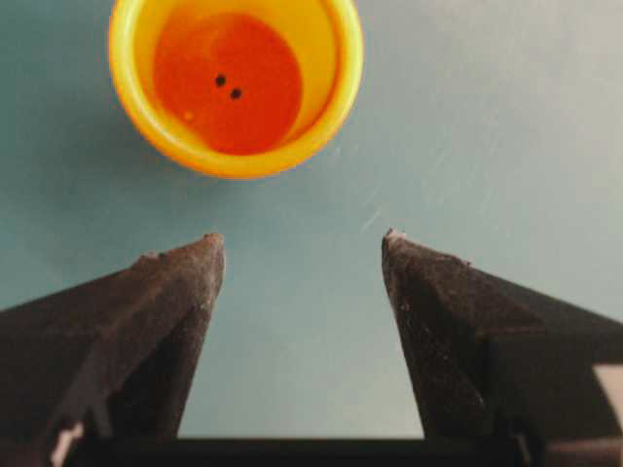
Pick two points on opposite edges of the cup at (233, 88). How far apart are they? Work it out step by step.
Actual size ≈ 6.3 cm
Opposite edges: (115, 88), (357, 88)
Apparent size = 357 - 115 = 242 px
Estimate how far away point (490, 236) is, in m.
0.243
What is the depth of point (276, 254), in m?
0.231
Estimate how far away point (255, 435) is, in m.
0.233
